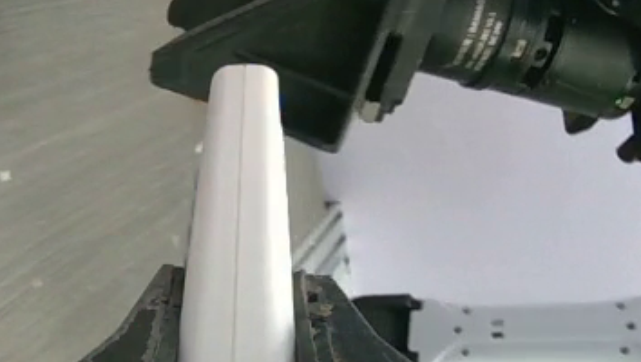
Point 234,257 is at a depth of 11.6cm.
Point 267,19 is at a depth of 29.4cm.
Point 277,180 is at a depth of 13.9cm.
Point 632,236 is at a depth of 88.4cm.
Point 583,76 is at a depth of 33.7cm.
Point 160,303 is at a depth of 11.5cm.
